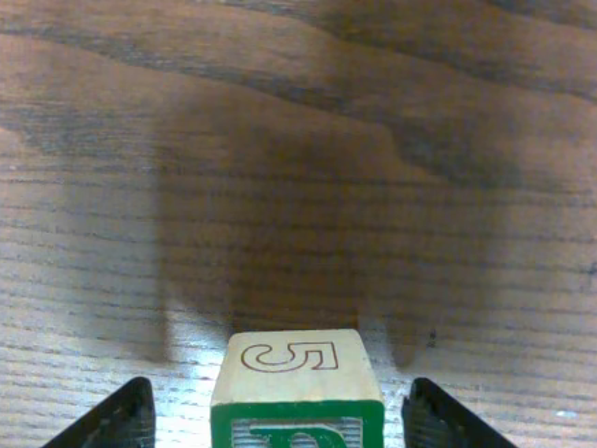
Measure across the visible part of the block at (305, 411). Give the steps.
Real size ≈ 3.0 cm
Edges: (211, 411), (384, 411)
Size in pixels = 384 − 211 = 173 px
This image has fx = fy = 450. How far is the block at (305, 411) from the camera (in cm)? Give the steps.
Depth = focal length × real size ÷ size in pixels = 450 × 3.0 ÷ 173 = 7.8 cm
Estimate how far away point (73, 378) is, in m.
0.11
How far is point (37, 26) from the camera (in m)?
0.09
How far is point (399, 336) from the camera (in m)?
0.10
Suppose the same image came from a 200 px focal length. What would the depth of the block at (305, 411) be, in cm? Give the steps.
Depth = focal length × real size ÷ size in pixels = 200 × 3.0 ÷ 173 = 3.5 cm
